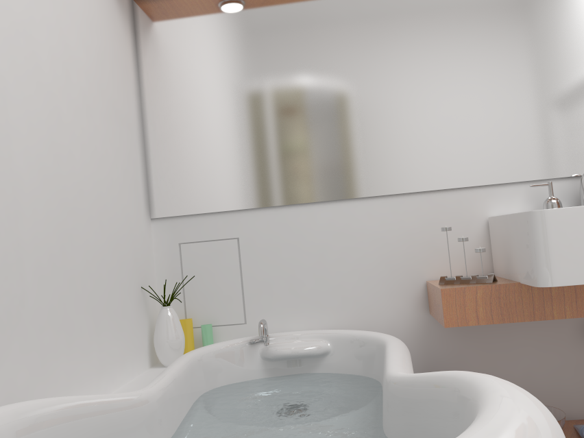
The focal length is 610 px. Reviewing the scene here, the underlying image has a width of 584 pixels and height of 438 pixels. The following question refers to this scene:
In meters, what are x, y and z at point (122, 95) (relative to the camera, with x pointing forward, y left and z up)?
(2.19, 0.62, 0.45)

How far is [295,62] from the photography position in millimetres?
2347

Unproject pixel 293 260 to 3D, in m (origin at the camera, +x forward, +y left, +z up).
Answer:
(2.33, 0.00, -0.16)

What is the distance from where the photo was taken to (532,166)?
225cm

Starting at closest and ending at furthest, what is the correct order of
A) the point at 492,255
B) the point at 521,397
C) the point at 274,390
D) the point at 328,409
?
the point at 521,397
the point at 328,409
the point at 274,390
the point at 492,255

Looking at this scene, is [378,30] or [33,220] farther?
[378,30]

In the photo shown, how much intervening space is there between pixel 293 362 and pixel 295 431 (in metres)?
0.67

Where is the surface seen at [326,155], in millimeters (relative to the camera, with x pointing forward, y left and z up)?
(2324, -132, 243)

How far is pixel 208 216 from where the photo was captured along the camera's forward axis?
7.77 ft

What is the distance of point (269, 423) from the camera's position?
1604 mm

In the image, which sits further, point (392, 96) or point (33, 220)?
point (392, 96)

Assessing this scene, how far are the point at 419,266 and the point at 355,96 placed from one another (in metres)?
0.69

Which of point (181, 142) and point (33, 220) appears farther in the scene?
point (181, 142)

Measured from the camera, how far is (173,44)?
2.39 metres

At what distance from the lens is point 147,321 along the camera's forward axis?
2226 millimetres

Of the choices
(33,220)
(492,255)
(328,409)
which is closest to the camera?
(33,220)

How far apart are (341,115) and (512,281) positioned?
87cm

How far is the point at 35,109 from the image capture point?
60.7 inches

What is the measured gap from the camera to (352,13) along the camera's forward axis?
91.8 inches

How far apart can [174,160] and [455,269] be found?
1.15m

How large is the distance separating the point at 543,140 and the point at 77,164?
5.35ft

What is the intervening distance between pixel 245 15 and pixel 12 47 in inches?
43.5

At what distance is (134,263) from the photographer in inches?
84.9
